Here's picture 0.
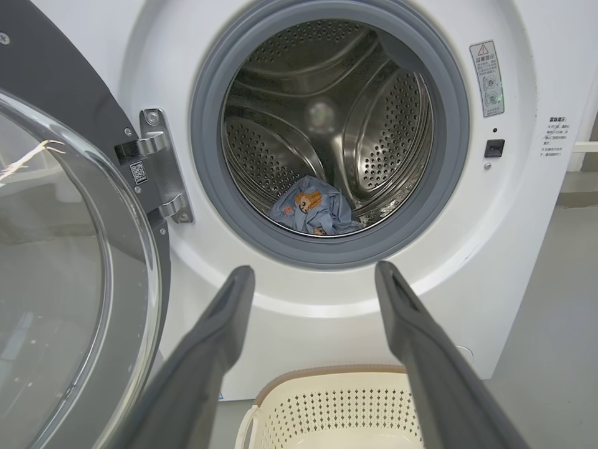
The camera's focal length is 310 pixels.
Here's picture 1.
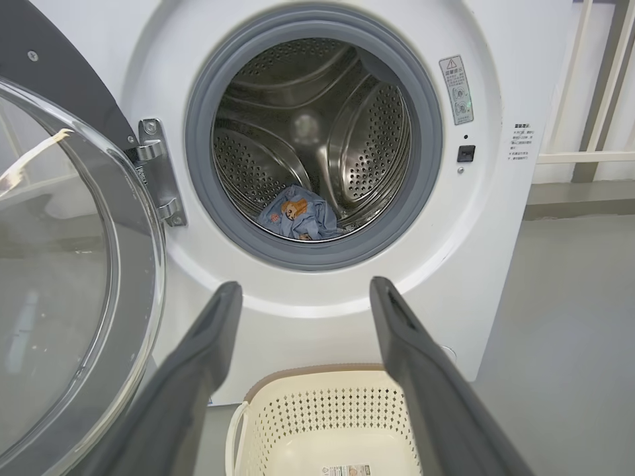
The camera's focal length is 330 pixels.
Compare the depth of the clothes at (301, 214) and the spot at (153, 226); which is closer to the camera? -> spot at (153, 226)
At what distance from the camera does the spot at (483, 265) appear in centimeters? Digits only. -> 46.5
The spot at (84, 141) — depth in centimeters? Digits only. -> 21.2
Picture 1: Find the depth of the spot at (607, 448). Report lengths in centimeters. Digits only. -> 48.5
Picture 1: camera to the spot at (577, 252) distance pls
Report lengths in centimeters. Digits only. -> 101.1
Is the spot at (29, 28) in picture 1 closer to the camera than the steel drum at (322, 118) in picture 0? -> yes
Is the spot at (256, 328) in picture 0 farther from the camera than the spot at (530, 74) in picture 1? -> yes
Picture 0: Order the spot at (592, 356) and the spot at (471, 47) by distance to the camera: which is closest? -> spot at (471, 47)
